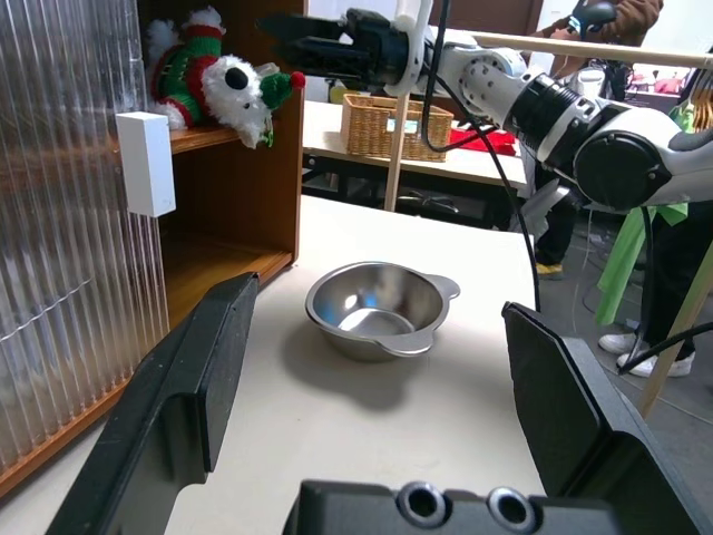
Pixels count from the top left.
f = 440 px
Query: Does the wicker basket near x=368, y=116 appear to the left or to the right of the toy in the frame?
Result: right
Query: The steel bowl near x=380, y=311 is where the toy has to end up. Which way does it move, left or right?
Result: right
Query: Quick one: is the wicker basket near x=368, y=116 closer to the lens than the steel bowl near x=380, y=311, or farther?
Result: farther
Query: From the camera's viewpoint, does the wicker basket near x=368, y=116 sit closer or farther than the toy?
Result: farther
Query: Does the steel bowl near x=380, y=311 measure narrower than 7.1 centimeters? Write 1 for yes and 0 for no.
Result: 0
Query: As seen in the frame, should the wicker basket near x=368, y=116 be carried up or down to reach the steel bowl near x=380, y=311?
Result: down
Query: In the image, to move the toy to the steel bowl near x=380, y=311, is the direction down or up?
Result: down
